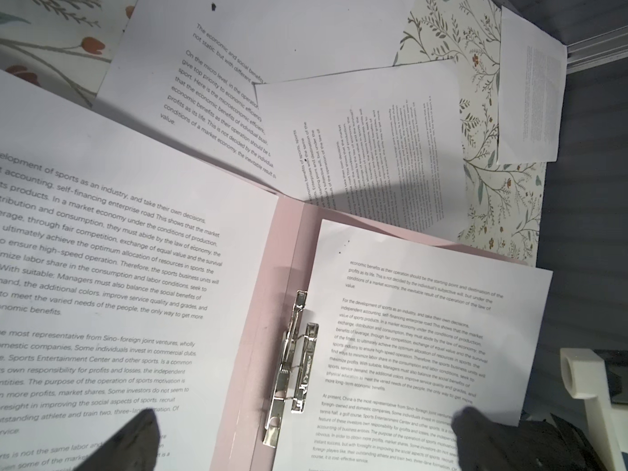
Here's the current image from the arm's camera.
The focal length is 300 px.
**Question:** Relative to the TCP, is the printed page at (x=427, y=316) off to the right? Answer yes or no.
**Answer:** Yes

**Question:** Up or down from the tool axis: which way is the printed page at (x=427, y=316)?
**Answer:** Down

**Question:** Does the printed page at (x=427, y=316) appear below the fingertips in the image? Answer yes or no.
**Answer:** No

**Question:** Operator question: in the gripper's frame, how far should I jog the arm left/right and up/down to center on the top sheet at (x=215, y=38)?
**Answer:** Left: 62 mm and up: 119 mm

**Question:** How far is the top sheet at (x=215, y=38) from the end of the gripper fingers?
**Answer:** 237 mm

